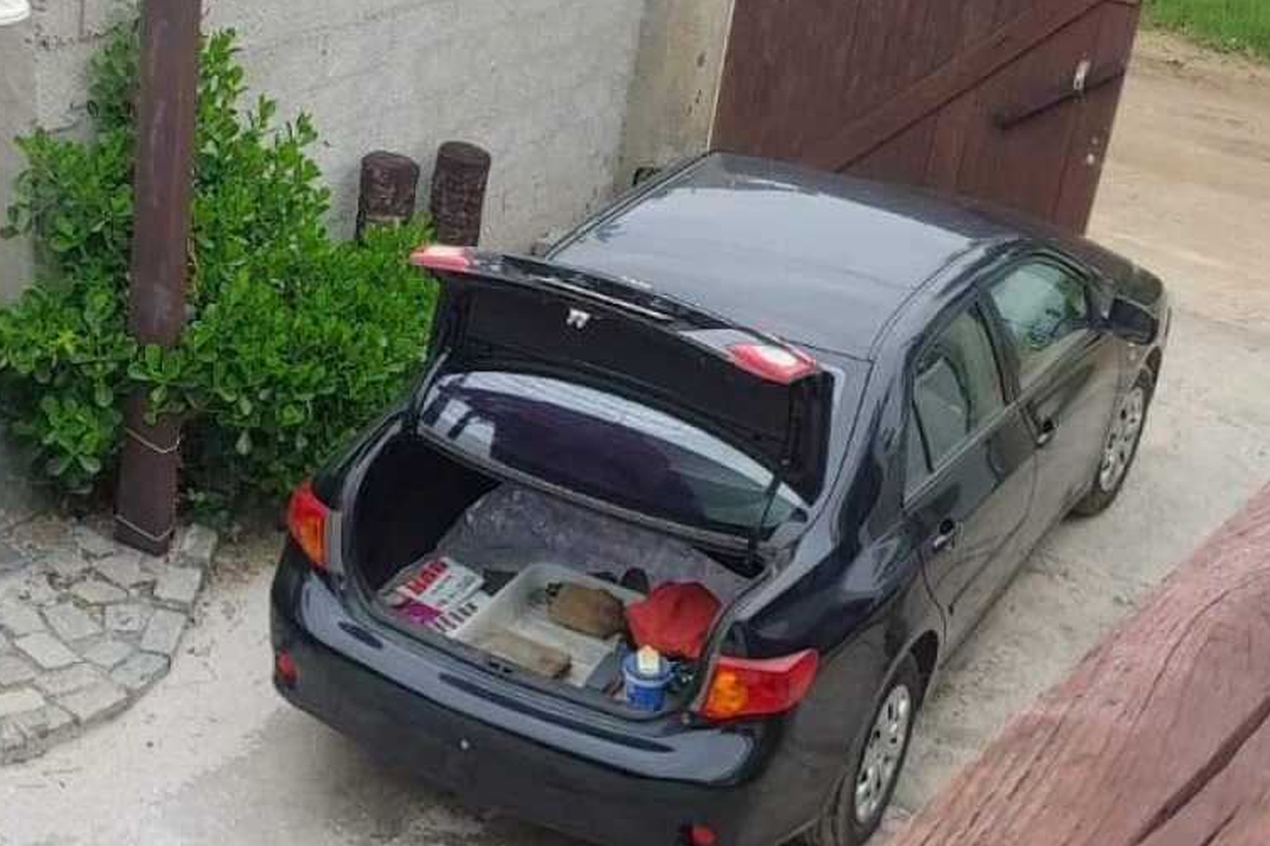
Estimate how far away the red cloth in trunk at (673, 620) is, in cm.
599.2
